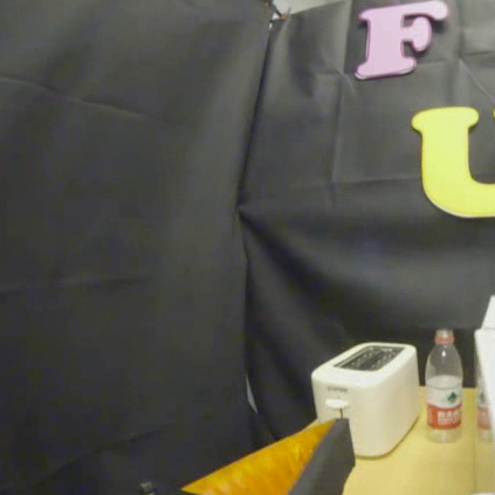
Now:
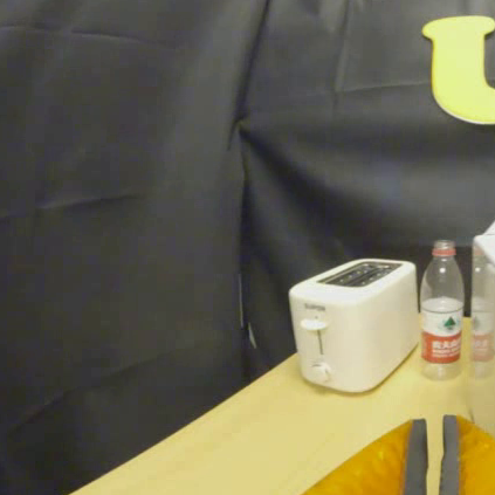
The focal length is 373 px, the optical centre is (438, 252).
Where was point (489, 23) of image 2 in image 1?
[472, 115]
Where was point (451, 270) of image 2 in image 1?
[450, 353]
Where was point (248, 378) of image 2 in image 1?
[258, 443]
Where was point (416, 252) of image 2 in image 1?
[413, 334]
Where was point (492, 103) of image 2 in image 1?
[476, 197]
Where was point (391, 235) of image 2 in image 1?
[389, 319]
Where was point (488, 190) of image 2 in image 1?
[475, 276]
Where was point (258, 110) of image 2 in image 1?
[258, 196]
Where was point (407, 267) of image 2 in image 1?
[409, 350]
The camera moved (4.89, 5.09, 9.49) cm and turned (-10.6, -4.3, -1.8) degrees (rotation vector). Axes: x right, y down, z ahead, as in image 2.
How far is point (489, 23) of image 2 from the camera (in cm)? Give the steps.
Match in image 1: (472, 115)
Lens distortion: too large to triangulate
Depth ≈ 71.8 cm
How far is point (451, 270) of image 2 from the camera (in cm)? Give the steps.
Match in image 1: (450, 353)
Lens distortion: too large to triangulate
Depth ≈ 56.5 cm
